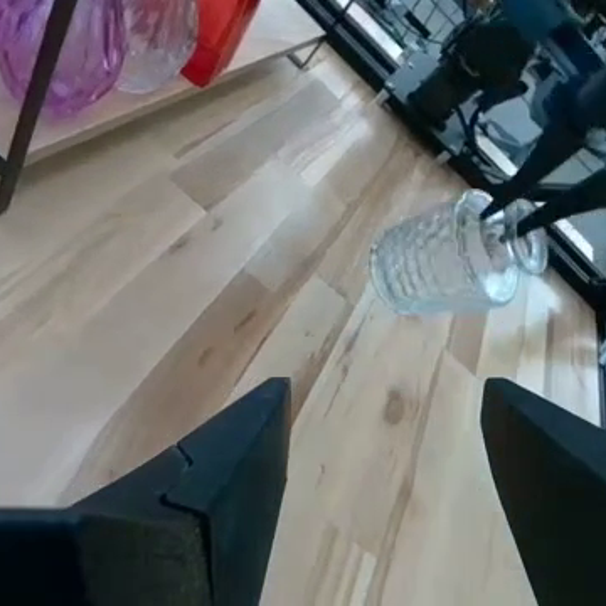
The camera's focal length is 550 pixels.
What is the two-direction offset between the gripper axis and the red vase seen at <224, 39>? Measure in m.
The alignment correction needed for the red vase seen at <224, 39> in the gripper's frame is 0.093 m left and 0.101 m up.
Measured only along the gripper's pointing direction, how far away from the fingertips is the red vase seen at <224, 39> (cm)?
Around 31.2 cm to go.
